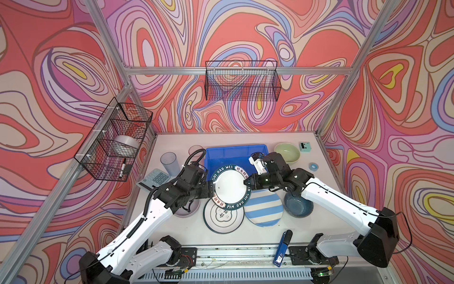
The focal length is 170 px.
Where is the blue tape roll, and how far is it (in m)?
(312, 169), 1.043 m
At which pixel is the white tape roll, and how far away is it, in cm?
(128, 146), 71.6 cm
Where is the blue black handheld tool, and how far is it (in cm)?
(278, 260), 71.0 cm
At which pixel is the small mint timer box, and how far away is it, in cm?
(305, 146), 113.5 cm
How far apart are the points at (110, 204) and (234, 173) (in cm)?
60.1
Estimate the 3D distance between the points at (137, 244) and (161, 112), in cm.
89.0
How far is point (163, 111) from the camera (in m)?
1.15
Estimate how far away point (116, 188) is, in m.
0.86
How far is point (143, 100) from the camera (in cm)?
106.5
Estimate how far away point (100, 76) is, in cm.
76.7
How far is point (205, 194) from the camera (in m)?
0.67
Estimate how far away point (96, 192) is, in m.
0.73
